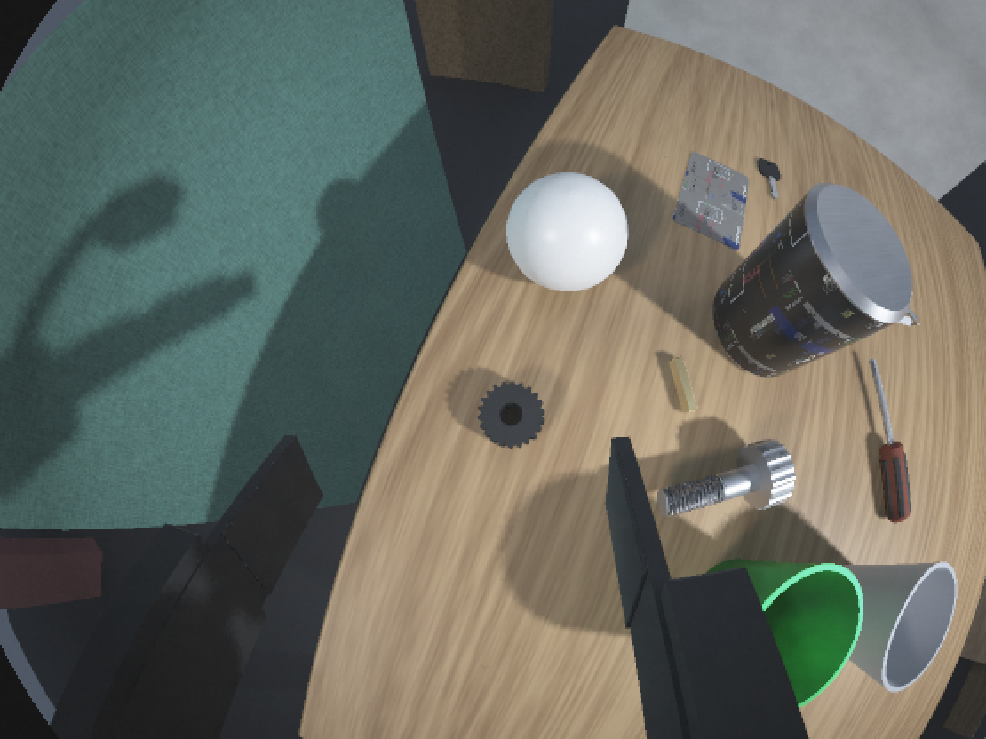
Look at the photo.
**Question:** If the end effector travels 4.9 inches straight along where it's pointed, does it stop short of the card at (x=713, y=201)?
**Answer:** yes

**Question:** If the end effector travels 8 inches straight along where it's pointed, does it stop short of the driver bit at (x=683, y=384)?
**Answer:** no

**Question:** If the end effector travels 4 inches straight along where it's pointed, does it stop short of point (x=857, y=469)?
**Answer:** no

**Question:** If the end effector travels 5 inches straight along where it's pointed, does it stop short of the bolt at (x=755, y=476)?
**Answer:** no

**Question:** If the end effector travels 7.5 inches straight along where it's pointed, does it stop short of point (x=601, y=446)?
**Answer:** no

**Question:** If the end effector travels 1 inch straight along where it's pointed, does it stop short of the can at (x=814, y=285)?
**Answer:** yes

